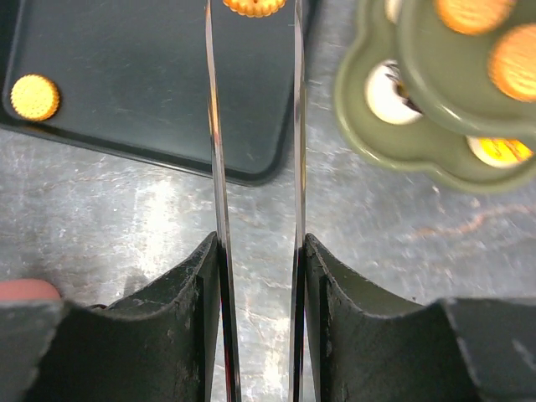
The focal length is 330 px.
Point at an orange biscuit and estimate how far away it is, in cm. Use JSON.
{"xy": [470, 17], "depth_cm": 21.8}
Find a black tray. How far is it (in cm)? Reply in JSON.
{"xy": [126, 60], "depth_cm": 36.6}
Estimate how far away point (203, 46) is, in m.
0.365
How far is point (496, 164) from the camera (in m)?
0.348
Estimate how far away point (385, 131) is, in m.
0.358
